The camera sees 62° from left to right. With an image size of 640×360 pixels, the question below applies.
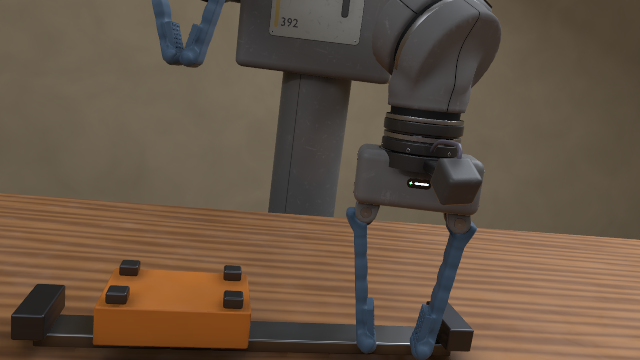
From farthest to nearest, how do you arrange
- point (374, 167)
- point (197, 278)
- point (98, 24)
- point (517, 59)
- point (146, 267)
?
point (517, 59) → point (98, 24) → point (146, 267) → point (197, 278) → point (374, 167)

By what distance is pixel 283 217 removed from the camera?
885 millimetres

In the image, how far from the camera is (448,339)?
0.482 m

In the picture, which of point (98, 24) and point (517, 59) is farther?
point (517, 59)

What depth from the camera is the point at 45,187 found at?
337.5 cm

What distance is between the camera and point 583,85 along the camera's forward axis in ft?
12.594

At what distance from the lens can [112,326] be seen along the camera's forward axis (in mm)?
416

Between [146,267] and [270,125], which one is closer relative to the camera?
[146,267]

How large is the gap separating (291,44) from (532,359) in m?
0.748

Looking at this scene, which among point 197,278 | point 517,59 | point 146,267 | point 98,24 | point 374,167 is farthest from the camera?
point 517,59

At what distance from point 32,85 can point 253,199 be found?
1508mm

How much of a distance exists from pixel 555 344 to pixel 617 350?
6.6cm

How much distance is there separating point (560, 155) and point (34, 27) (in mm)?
3593

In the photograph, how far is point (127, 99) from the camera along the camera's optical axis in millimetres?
3341

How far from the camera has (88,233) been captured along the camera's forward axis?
699mm

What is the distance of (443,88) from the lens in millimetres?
399

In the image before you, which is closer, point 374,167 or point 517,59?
point 374,167

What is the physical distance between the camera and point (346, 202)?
3.733 metres

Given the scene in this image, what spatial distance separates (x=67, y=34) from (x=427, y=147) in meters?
3.322

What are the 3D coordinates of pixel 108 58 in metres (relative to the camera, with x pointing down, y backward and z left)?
(-0.739, -3.271, 1.286)

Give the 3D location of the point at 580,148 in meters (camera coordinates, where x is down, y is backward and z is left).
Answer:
(-0.231, -3.945, -1.910)

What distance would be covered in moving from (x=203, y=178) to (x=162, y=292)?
3147 millimetres

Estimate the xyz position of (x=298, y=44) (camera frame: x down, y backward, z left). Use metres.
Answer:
(-0.267, -1.059, 0.042)
